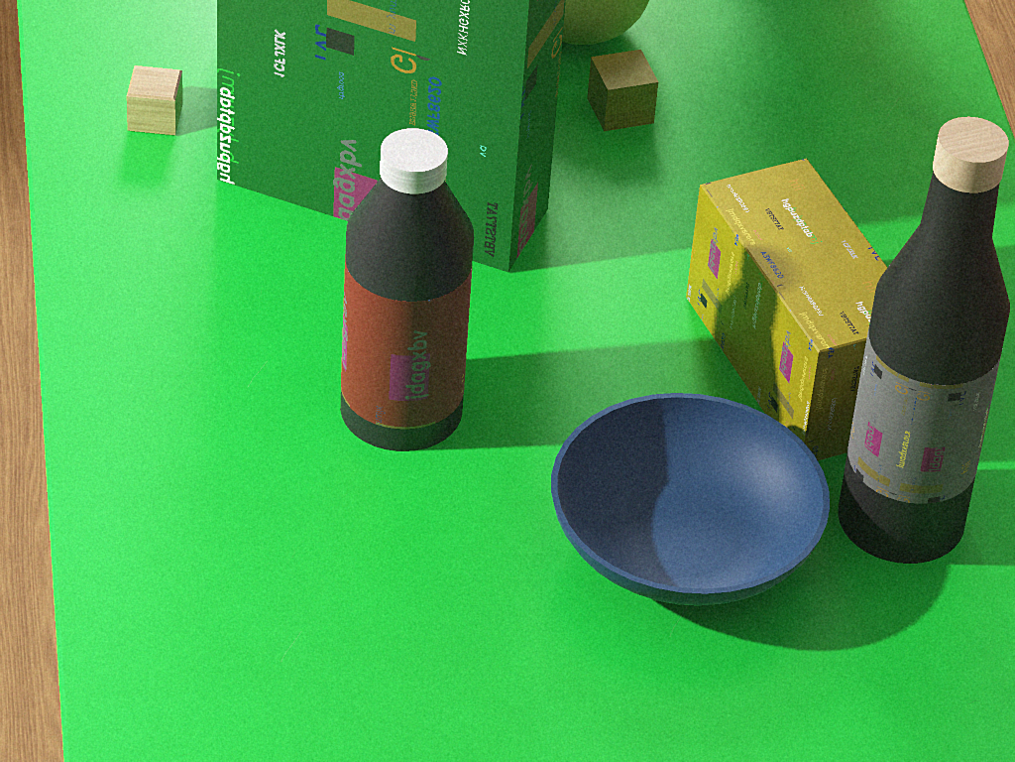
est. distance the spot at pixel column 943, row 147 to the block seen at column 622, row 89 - 1.2 ft
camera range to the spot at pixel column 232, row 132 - 5.9 ft
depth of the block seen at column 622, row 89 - 6.1 ft
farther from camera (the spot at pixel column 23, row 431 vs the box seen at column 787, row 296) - the spot at pixel column 23, row 431
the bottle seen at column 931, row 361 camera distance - 5.2 ft
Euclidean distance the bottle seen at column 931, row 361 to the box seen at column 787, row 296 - 0.4 ft
